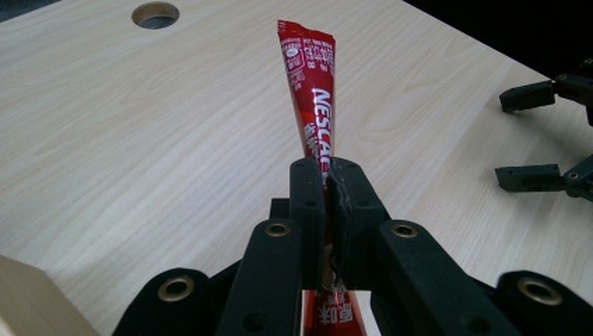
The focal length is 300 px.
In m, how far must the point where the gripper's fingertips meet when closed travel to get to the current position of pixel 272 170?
0.135

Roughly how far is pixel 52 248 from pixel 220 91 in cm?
17.6

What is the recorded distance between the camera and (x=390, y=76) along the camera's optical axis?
319 millimetres

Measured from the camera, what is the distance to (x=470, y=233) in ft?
0.769

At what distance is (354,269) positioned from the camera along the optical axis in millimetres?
79

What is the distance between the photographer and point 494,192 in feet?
0.840

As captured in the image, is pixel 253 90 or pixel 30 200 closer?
pixel 30 200

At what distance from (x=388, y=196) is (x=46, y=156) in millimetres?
269

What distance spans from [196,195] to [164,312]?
0.601 ft

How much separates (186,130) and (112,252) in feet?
0.356

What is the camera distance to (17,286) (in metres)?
0.149

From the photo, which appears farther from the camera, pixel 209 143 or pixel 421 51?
pixel 421 51

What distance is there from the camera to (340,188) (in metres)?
0.088

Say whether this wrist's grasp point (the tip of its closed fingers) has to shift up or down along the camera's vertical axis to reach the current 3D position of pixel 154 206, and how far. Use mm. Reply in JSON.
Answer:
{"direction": "down", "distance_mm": 20}

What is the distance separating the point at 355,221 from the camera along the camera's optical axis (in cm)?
7.6

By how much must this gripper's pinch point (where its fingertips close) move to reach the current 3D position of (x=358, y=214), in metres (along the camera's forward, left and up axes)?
(-0.037, -0.006, -0.004)

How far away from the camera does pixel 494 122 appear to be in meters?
0.300

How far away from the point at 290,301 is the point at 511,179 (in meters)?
0.258

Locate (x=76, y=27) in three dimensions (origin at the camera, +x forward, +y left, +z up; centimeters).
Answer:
(31.2, 22.9, 14.6)

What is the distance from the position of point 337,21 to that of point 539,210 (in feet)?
0.923

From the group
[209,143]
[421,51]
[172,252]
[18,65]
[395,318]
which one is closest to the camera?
[395,318]

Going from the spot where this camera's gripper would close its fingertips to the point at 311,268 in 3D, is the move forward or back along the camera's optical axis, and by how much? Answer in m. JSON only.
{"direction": "back", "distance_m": 0.035}

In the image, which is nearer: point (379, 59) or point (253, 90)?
point (253, 90)

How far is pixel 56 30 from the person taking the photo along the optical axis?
30.7 cm

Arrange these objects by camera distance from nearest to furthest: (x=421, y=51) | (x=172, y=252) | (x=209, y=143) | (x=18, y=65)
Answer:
1. (x=172, y=252)
2. (x=209, y=143)
3. (x=18, y=65)
4. (x=421, y=51)

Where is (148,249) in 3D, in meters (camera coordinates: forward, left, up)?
(0.204, 0.100, -0.055)

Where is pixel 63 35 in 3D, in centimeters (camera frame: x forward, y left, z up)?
(30.4, 23.5, 13.4)
